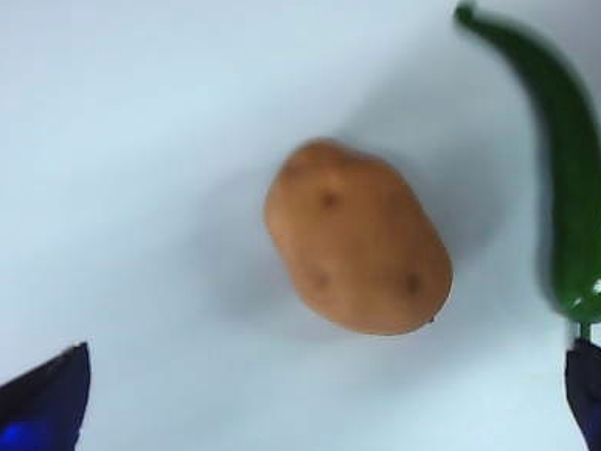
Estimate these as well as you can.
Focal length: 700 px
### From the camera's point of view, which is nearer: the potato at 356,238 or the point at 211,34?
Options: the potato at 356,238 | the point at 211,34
the potato at 356,238

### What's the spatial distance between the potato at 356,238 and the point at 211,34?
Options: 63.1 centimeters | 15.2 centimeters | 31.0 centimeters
15.2 centimeters

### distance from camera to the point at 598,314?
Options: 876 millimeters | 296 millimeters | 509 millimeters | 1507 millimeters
296 millimeters

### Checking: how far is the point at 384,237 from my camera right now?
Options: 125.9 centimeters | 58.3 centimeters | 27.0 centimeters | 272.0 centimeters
27.0 centimeters

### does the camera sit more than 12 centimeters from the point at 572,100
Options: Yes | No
Yes

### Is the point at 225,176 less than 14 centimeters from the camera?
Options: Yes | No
No

